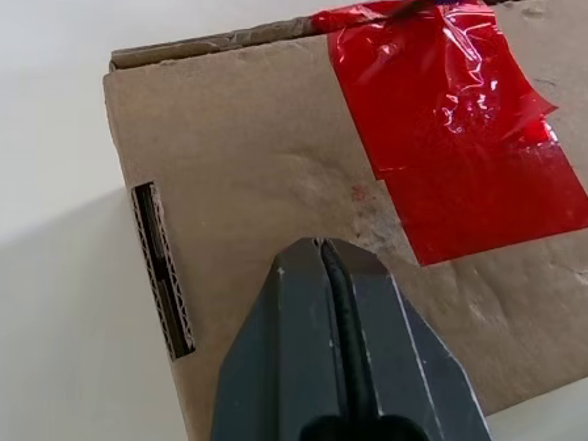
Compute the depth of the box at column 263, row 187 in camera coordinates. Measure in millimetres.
109
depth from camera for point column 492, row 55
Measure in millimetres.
129
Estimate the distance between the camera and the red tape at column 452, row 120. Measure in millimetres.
121
